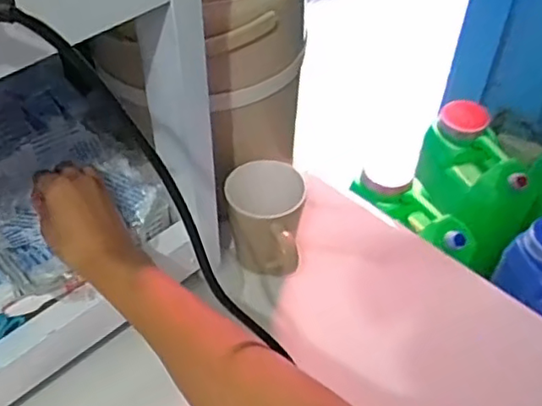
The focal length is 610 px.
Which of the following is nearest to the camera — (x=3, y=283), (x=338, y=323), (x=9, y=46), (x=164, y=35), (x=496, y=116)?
(x=9, y=46)

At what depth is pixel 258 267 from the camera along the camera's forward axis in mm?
624

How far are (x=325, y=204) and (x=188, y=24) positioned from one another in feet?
1.114

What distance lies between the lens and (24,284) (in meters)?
0.508

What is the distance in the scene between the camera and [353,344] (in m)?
0.593

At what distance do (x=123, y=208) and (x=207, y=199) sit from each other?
78 millimetres

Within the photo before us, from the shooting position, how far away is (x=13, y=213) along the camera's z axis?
54.7cm

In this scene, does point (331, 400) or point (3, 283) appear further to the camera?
point (3, 283)

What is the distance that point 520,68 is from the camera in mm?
1579

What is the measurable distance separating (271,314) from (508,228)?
101.0 centimetres

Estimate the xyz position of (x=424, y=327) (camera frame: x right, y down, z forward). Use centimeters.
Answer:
(15.6, 12.9, 62.6)

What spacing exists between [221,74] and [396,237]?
0.267 metres

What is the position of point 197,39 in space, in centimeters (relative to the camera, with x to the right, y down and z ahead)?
(-5.4, -11.7, 44.9)

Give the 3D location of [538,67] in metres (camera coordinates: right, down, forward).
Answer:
(0.635, -0.320, 1.545)

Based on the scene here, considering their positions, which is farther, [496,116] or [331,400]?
[496,116]

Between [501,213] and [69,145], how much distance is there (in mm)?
1130

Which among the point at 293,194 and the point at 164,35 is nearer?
the point at 164,35

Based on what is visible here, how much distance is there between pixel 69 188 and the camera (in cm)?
48.9

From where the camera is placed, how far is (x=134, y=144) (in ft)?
1.950

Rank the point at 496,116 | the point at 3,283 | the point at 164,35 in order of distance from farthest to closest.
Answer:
the point at 496,116 > the point at 3,283 > the point at 164,35

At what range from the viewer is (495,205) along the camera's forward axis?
145.8 cm

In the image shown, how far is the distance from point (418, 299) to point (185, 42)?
0.362m

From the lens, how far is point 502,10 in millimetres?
1547
